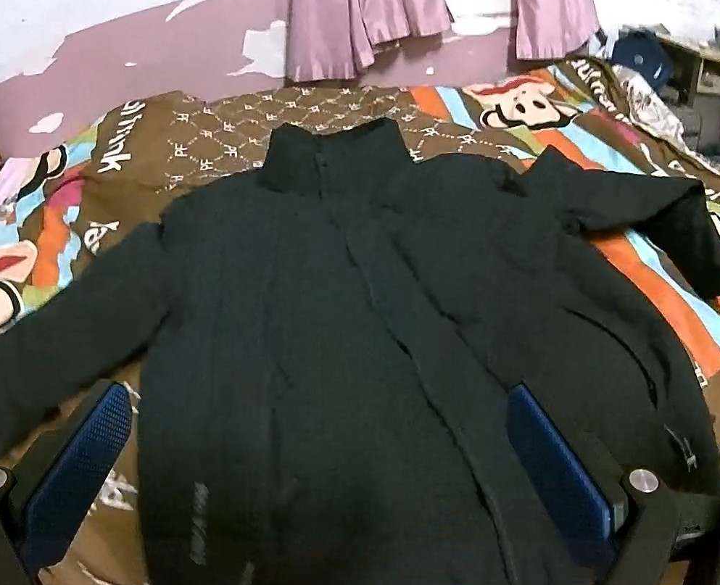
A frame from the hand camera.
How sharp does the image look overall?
The image is somewhat soft and grainy, with little fine detail in the dark areas.
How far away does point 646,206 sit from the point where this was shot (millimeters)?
Approximately 530 mm.
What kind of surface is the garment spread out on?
A bed with patterned bedding
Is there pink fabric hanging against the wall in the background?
Yes, pink curtains
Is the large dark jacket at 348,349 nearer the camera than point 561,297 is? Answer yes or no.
Yes.
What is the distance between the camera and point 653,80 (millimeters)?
Approximately 1008 mm.
